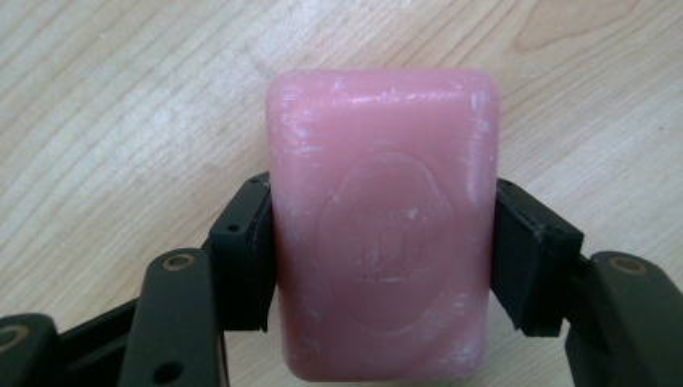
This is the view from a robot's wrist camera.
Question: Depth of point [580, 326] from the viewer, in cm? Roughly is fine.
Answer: around 7cm

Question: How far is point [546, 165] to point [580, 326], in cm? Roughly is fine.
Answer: around 6cm

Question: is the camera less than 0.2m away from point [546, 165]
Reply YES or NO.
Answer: YES

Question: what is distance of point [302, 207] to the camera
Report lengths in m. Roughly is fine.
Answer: around 0.08m

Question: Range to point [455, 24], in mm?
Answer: around 102mm

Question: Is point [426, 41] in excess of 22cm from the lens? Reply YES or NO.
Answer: NO

